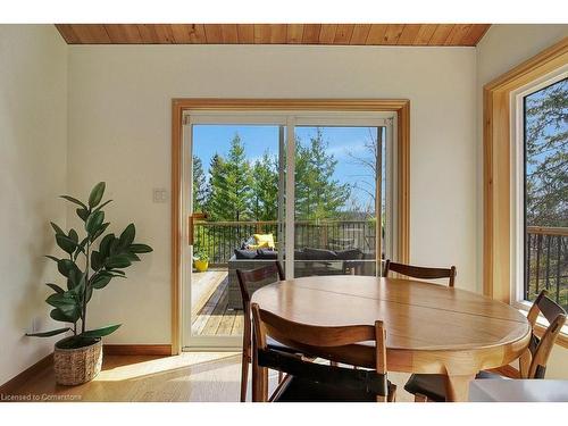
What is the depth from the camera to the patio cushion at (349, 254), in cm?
290.8
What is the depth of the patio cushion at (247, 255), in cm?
289.8
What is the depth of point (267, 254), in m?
2.885
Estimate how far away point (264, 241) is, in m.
2.887
